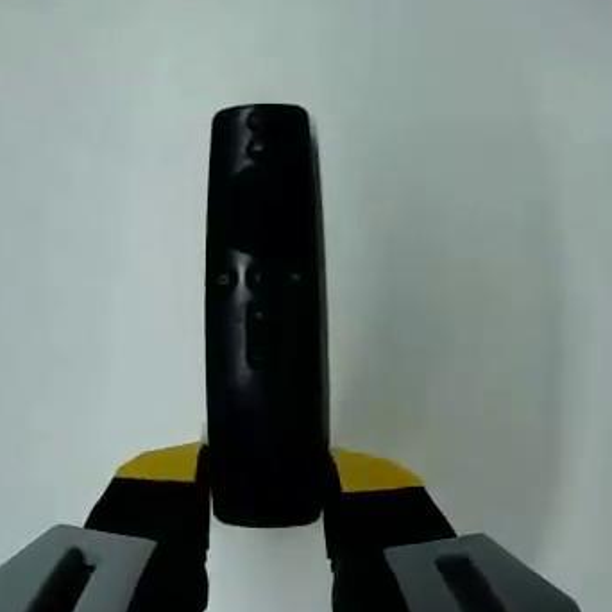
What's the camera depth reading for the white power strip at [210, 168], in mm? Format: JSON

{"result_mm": null}

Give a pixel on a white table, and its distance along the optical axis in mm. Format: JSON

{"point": [40, 158], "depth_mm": 160}

